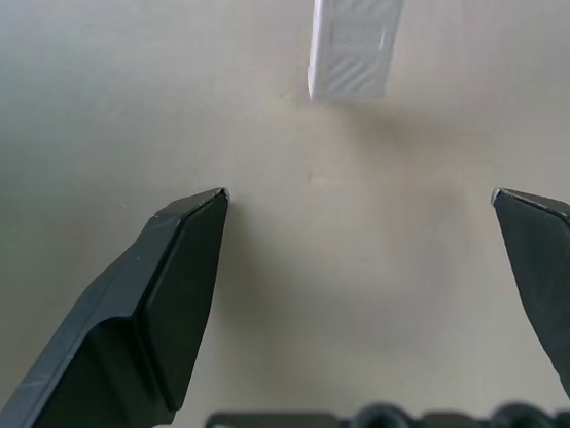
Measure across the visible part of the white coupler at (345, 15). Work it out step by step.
Real span ≈ 1.9 cm
Edge pixels: (312, 13), (398, 20)
Apparent span = √((398 - 312)² + (20 - 13)²) = 86 px
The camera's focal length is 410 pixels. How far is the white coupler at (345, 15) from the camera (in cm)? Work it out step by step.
Distance = focal length · real span / apparent span = 410 · 1.9 / 86 = 9.1 cm
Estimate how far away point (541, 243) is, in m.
0.082
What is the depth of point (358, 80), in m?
0.097
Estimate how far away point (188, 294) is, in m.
0.074
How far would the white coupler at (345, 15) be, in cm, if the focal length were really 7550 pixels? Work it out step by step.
Distance = focal length · real span / apparent span = 7550 · 1.9 / 86 = 166.8 cm
